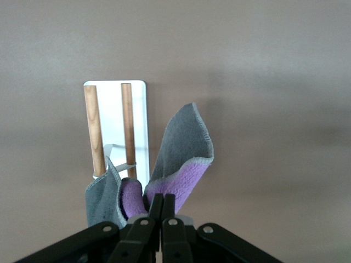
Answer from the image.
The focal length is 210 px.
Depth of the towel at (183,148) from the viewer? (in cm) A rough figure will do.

21

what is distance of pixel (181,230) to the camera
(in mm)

109

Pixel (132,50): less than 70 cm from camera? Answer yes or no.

Yes

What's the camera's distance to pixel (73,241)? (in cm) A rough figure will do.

10

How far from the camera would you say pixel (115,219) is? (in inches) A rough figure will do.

8

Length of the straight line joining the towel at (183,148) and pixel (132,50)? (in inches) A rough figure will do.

9

